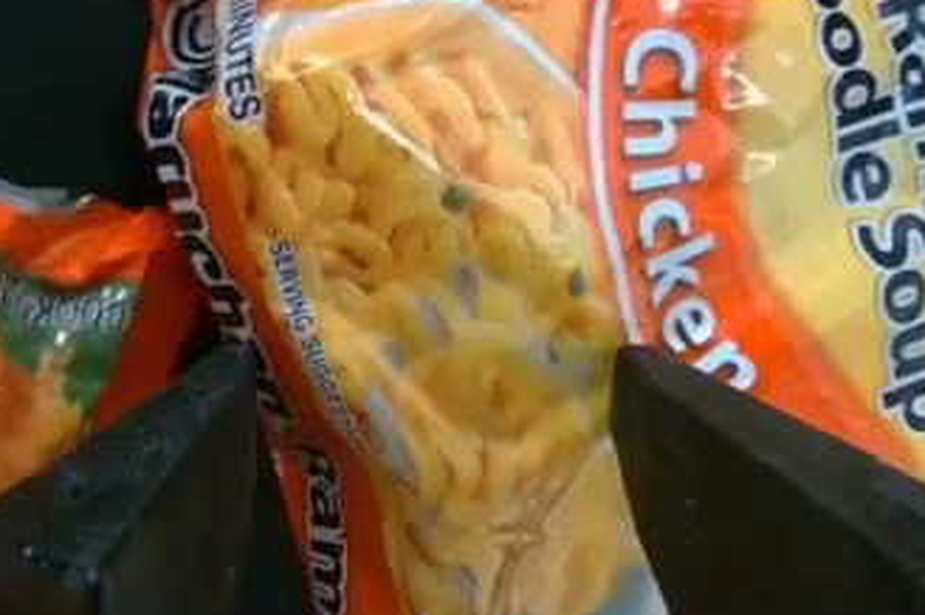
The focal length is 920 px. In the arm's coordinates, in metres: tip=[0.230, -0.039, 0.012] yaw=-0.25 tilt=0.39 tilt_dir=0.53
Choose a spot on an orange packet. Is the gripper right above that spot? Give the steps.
Orange packet: at (630, 246)
Where the gripper would land: (439, 385)
Offset right in the picture: about 0.019 m
Offset up in the picture: about 0.017 m
Picture right, in the arm's axes = (cos(yaw), sin(yaw)) = (cos(-0.25), sin(-0.25)) = (0.969, -0.247)
Picture up, in the arm's axes = (-sin(yaw), cos(yaw)) = (0.247, 0.969)
Move = offset right * picture right + offset up * picture up = 0.019 * (0.969, -0.247) + 0.017 * (0.247, 0.969) = (0.023, 0.012) m
Goal = tip + move = (0.230, -0.039) + (0.023, 0.012) = (0.253, -0.027) m
Distance to move = sqrt(0.023^2 + 0.012^2) = 0.026 m
Lined up (within 0.02 m)? 0.026 >= 0.02, so no
